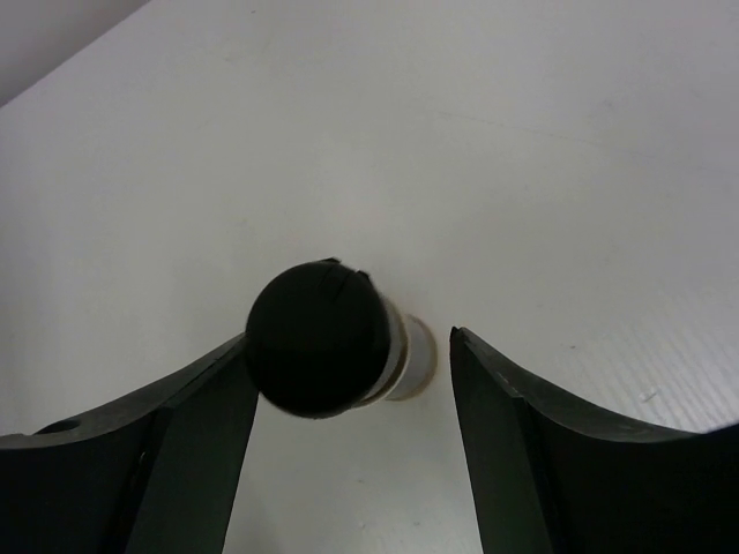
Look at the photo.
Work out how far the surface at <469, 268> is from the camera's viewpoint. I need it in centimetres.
I'd say 21.2 centimetres.

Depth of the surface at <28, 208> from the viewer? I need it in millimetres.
306 millimetres or so.

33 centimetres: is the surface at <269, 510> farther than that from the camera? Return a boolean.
False

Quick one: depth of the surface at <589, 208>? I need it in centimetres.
The depth is 20.3 centimetres.

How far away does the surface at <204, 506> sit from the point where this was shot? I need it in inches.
Approximately 3.9 inches.

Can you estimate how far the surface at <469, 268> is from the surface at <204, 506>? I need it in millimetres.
Roughly 150 millimetres.

